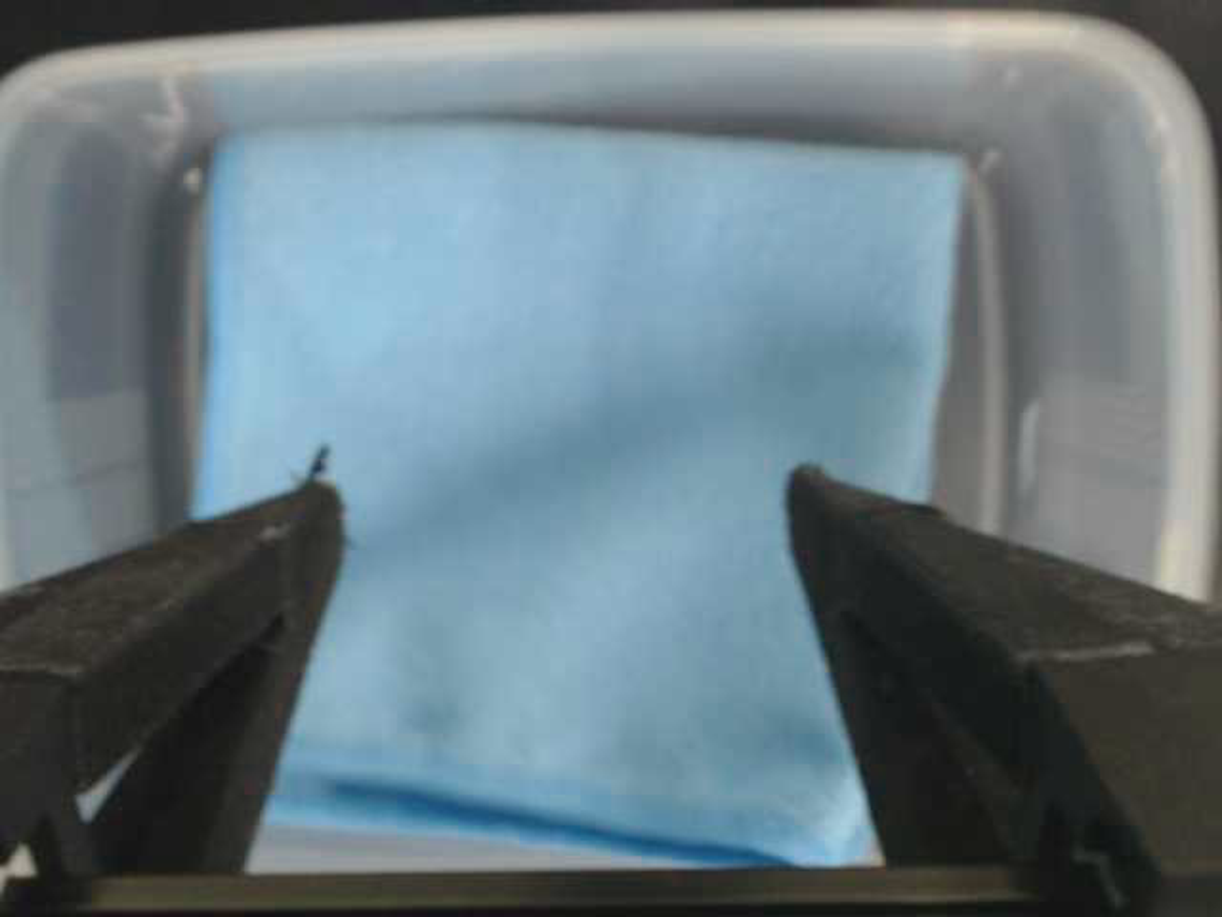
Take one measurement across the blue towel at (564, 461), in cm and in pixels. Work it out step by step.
Real span ≈ 13.3 cm
Edge pixels: (536, 837), (590, 129)
Span in the image = sqrt((590 - 536)^2 + (837 - 129)^2) = 710 px
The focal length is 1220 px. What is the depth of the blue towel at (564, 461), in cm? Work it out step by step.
Depth = focal length * real span / span in the image = 1220 * 13.3 / 710 = 22.9 cm
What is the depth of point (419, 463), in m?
0.228
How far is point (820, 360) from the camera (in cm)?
22.2
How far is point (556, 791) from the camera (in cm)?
22.7
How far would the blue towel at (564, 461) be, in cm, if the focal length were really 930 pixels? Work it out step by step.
Depth = focal length * real span / span in the image = 930 * 13.3 / 710 = 17.4 cm
